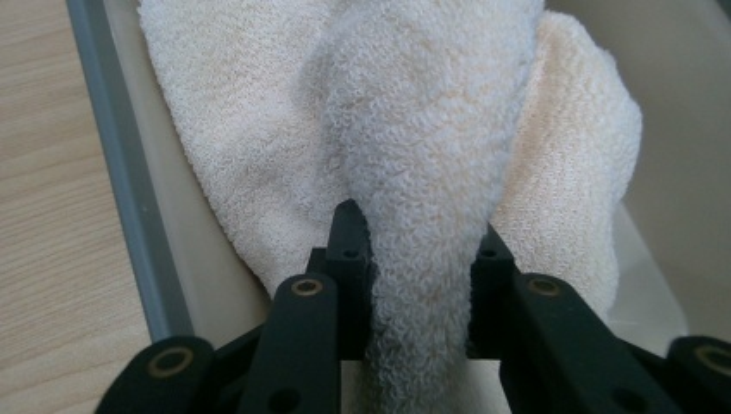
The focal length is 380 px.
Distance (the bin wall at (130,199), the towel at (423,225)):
7 centimetres
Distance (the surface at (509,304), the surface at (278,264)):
7 centimetres
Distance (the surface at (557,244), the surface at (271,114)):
9 centimetres
